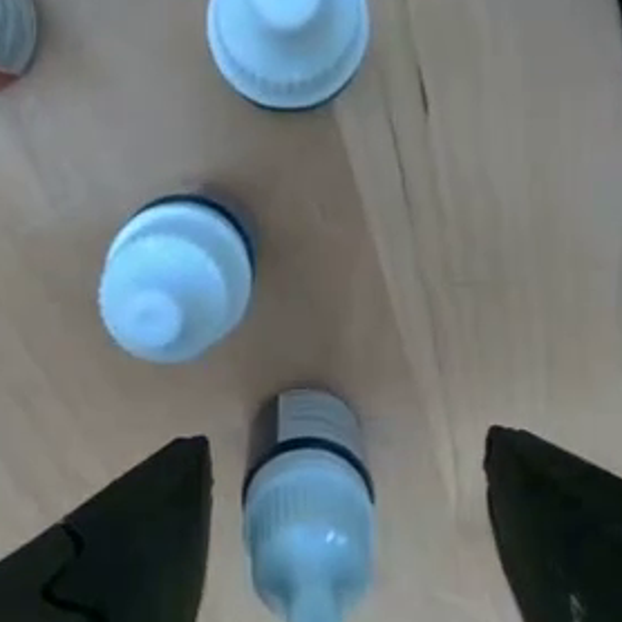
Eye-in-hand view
Along the camera's viewing axis, the small food coloring bottle at pixel (x=177, y=280) is 7.5cm out.
The width across the small food coloring bottle at pixel (x=177, y=280) works out to 1.8cm.
